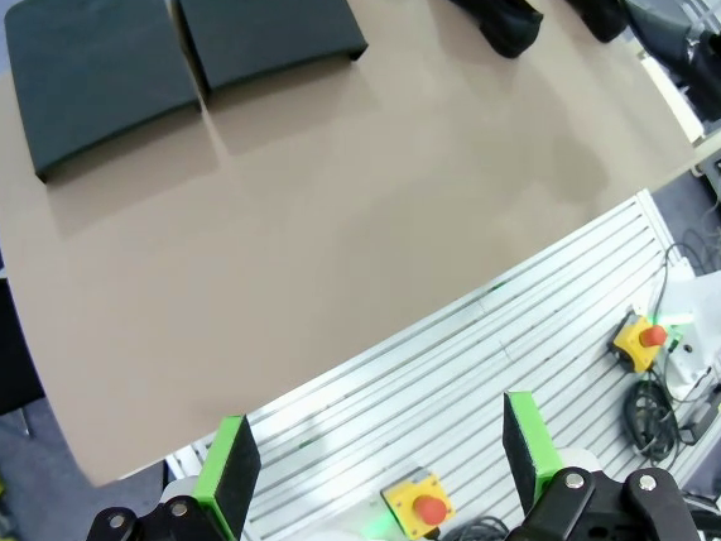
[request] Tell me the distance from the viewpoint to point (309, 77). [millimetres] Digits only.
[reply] 598
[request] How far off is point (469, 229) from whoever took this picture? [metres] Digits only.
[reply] 0.592
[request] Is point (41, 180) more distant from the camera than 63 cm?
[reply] No
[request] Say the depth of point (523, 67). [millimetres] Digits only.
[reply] 699
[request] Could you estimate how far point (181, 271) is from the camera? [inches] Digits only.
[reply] 19.6
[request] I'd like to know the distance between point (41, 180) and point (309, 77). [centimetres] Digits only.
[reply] 38.1
